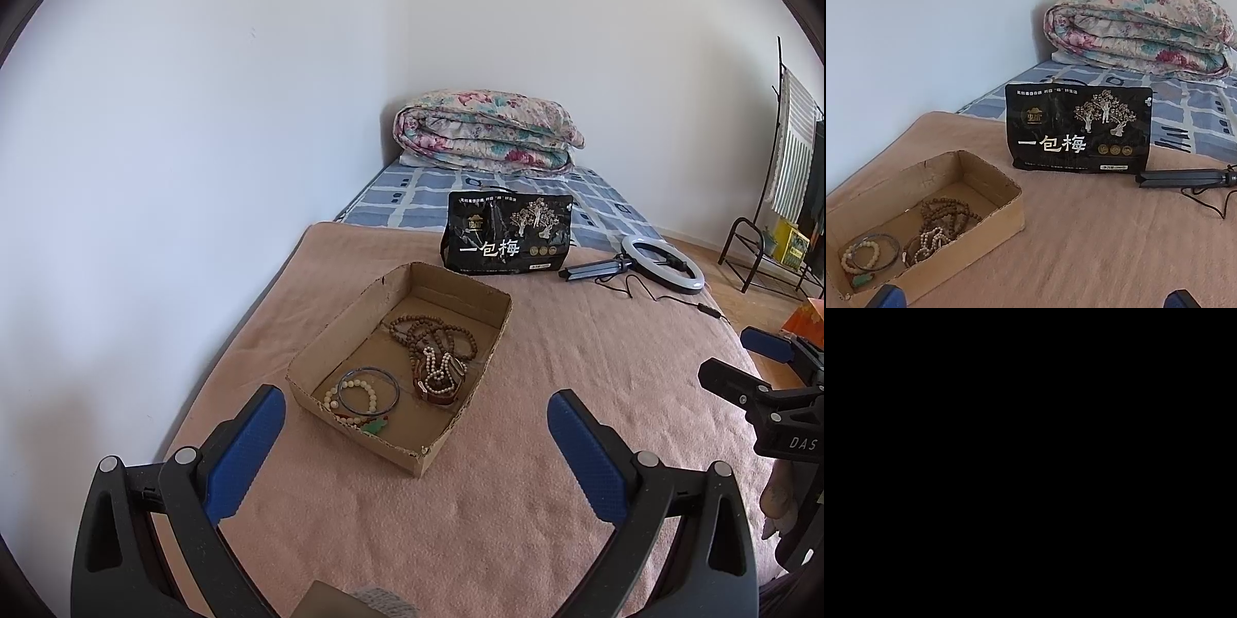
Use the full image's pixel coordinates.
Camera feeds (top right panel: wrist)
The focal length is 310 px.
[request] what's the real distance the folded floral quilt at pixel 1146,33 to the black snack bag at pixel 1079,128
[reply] 74.8cm.
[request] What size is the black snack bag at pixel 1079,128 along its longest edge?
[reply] 23.5cm.
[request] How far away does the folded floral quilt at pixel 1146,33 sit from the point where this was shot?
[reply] 95.7cm.
